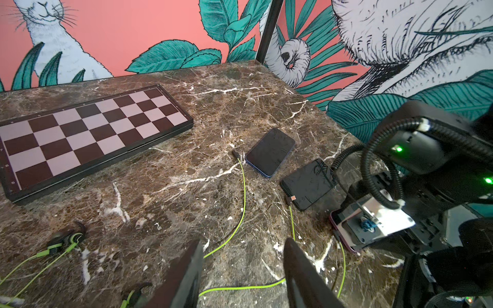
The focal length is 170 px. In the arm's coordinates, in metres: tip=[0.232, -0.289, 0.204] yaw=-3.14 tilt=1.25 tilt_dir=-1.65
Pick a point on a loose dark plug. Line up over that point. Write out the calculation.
Loose dark plug: at (235, 154)
Going straight down, the gripper lands at: (205, 294)
Offset right in the picture ≈ 0.030 m
Offset up in the picture ≈ 0.231 m
Picture right, in the arm's axes = (cos(yaw), sin(yaw)) = (cos(-3.14), sin(-3.14)) = (-1.000, -0.002)
Picture up, in the arm's axes = (-sin(yaw), cos(yaw)) = (0.002, -1.000)
Move = offset right × picture right + offset up × picture up = 0.030 × (-1.000, -0.002) + 0.231 × (0.002, -1.000) = (-0.030, -0.231) m
Goal = tip + move = (0.232, -0.289) + (-0.030, -0.231) = (0.202, -0.520) m
Length of the move = √((-0.030)² + (-0.231)²) = 0.233 m
Already lined up (within 0.02 m)? 0.233 ≥ 0.02, so no
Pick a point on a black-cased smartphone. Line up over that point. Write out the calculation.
Black-cased smartphone: at (309, 184)
Going straight down, the gripper lands at: (205, 294)
Offset right in the picture ≈ 0.199 m
Offset up in the picture ≈ 0.185 m
Picture right, in the arm's axes = (cos(yaw), sin(yaw)) = (cos(-3.14), sin(-3.14)) = (-1.000, -0.002)
Picture up, in the arm's axes = (-sin(yaw), cos(yaw)) = (0.002, -1.000)
Move = offset right × picture right + offset up × picture up = 0.199 × (-1.000, -0.002) + 0.185 × (0.002, -1.000) = (-0.199, -0.185) m
Goal = tip + move = (0.232, -0.289) + (-0.199, -0.185) = (0.033, -0.474) m
Length of the move = √((-0.199)² + (-0.185)²) = 0.272 m
Already lined up (within 0.02 m)? 0.272 ≥ 0.02, so no
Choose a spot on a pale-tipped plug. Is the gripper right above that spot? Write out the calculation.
Pale-tipped plug: at (292, 198)
Going straight down, the gripper lands at: (205, 294)
Offset right in the picture ≈ 0.146 m
Offset up in the picture ≈ 0.143 m
Picture right, in the arm's axes = (cos(yaw), sin(yaw)) = (cos(-3.14), sin(-3.14)) = (-1.000, -0.002)
Picture up, in the arm's axes = (-sin(yaw), cos(yaw)) = (0.002, -1.000)
Move = offset right × picture right + offset up × picture up = 0.146 × (-1.000, -0.002) + 0.143 × (0.002, -1.000) = (-0.146, -0.143) m
Goal = tip + move = (0.232, -0.289) + (-0.146, -0.143) = (0.086, -0.432) m
Length of the move = √((-0.146)² + (-0.143)²) = 0.204 m
Lined up (within 0.02 m)? 0.204 ≥ 0.02, so no
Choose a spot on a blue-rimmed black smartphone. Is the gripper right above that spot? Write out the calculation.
Blue-rimmed black smartphone: at (269, 151)
Going straight down, the gripper lands at: (205, 294)
Offset right in the picture ≈ 0.112 m
Offset up in the picture ≈ 0.253 m
Picture right, in the arm's axes = (cos(yaw), sin(yaw)) = (cos(-3.14), sin(-3.14)) = (-1.000, -0.002)
Picture up, in the arm's axes = (-sin(yaw), cos(yaw)) = (0.002, -1.000)
Move = offset right × picture right + offset up × picture up = 0.112 × (-1.000, -0.002) + 0.253 × (0.002, -1.000) = (-0.111, -0.253) m
Goal = tip + move = (0.232, -0.289) + (-0.111, -0.253) = (0.121, -0.542) m
Length of the move = √((-0.111)² + (-0.253)²) = 0.276 m
Lined up (within 0.02 m)? 0.276 ≥ 0.02, so no
